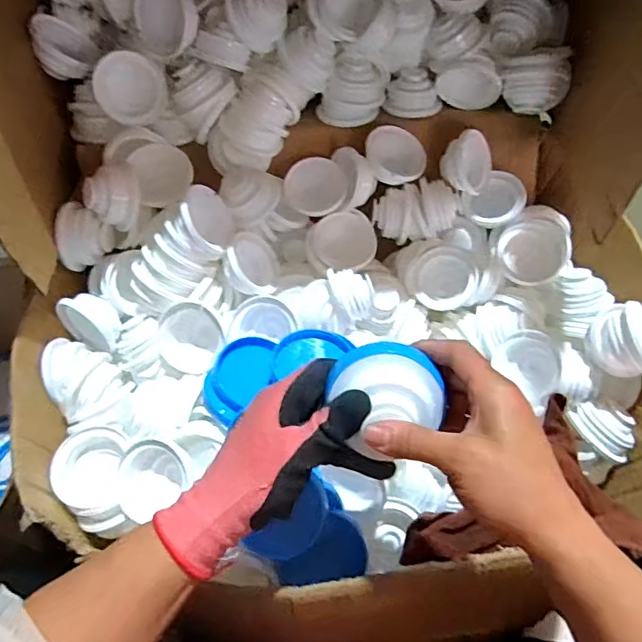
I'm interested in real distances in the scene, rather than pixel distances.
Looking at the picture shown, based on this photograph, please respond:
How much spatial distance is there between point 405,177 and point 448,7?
0.703 feet

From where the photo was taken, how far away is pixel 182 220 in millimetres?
510

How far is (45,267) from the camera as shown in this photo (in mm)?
494

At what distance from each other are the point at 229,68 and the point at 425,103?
0.779 feet

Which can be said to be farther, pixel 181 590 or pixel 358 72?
pixel 358 72

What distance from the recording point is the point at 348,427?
311 millimetres

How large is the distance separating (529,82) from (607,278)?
240 millimetres

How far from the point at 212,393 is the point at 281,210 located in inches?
9.64

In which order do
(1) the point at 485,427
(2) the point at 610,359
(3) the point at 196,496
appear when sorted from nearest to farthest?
(1) the point at 485,427 → (3) the point at 196,496 → (2) the point at 610,359

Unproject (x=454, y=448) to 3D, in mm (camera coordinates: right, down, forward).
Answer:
(73, 69, 279)

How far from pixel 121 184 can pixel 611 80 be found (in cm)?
50.2

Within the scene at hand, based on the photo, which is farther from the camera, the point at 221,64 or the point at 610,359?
the point at 221,64

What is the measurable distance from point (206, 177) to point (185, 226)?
109 millimetres

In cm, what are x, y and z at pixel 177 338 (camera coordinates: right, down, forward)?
(-14.7, 1.8, 52.6)

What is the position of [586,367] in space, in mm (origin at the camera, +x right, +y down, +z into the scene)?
(273, 48, 527)

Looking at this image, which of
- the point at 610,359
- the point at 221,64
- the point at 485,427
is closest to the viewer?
the point at 485,427

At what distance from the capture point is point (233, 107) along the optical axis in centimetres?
56.0

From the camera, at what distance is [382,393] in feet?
1.028

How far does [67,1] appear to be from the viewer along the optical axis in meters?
0.585

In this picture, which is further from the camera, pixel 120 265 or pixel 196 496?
pixel 120 265

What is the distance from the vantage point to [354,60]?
0.581 meters

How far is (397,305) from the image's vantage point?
0.595 meters

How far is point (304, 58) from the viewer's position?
57.3cm
